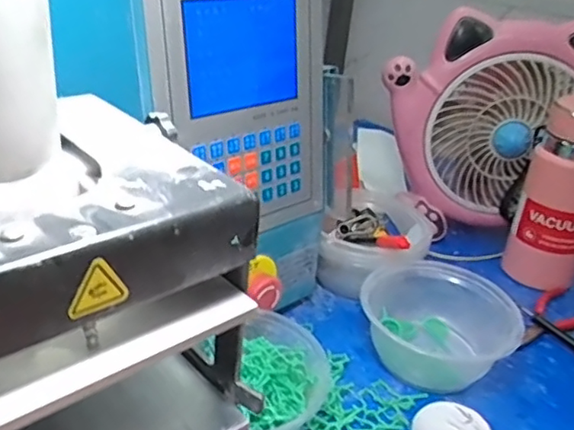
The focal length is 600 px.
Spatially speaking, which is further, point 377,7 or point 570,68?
point 377,7

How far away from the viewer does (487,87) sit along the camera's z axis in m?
0.660

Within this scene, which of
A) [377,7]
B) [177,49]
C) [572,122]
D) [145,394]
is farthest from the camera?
[377,7]

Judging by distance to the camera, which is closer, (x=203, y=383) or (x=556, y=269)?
(x=203, y=383)

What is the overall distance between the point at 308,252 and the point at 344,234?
3.61 inches

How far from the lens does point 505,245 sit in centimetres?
69.9

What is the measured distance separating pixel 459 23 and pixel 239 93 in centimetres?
32.3

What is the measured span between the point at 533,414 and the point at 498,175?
11.35 inches

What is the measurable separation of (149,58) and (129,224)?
0.225 meters

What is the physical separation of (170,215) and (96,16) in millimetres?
179

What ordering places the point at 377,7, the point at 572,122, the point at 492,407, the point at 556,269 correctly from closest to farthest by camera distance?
the point at 492,407
the point at 572,122
the point at 556,269
the point at 377,7

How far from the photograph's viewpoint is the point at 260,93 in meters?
0.470

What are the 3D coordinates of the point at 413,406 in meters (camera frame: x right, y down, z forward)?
(0.104, 0.158, 0.496)

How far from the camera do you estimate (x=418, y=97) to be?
26.82 inches

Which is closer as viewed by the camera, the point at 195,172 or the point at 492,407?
the point at 195,172

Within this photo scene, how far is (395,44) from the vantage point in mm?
1015

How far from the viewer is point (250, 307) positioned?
251mm

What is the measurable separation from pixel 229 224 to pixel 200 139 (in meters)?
0.220

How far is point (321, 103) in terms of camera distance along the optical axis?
52.7 cm

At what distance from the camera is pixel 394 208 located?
0.660 m

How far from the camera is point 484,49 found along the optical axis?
0.690 m

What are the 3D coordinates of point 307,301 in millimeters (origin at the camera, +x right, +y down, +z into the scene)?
(21, 89, 618)

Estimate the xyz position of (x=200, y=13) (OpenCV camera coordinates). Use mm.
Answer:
(-60, -141, 415)
